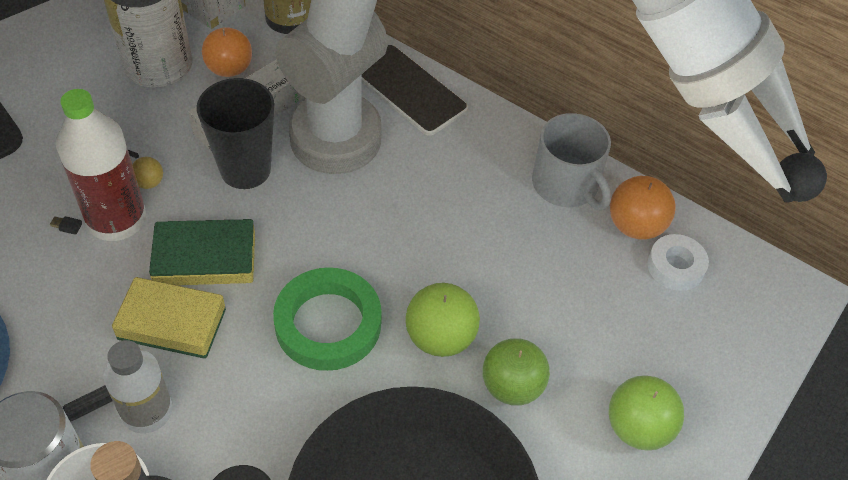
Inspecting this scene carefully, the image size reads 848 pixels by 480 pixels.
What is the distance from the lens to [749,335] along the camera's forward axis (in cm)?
110.0

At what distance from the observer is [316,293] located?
3.611 ft

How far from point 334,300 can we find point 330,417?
0.554ft

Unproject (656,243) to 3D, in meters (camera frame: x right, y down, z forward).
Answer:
(0.266, 0.004, 1.144)

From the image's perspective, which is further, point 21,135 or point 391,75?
point 391,75

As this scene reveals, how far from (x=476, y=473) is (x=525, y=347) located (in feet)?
0.44

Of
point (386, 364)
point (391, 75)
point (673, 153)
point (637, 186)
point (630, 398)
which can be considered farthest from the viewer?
point (673, 153)

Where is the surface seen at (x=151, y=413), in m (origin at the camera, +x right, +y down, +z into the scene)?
(-0.266, 0.169, 0.975)

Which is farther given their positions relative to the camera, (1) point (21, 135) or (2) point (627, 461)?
(1) point (21, 135)

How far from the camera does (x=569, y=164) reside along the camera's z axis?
3.717ft

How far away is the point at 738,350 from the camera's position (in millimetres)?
1088

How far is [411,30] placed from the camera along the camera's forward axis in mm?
1666

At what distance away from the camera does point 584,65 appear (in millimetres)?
1476

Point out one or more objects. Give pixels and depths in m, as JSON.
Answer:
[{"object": "ball", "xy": [147, 172], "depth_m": 1.154}, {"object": "sponge", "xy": [203, 252], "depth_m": 1.101}]

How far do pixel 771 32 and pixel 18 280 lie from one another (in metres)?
0.82

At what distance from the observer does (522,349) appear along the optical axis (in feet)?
3.30

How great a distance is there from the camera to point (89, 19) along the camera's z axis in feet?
4.42

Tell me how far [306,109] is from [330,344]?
325 millimetres
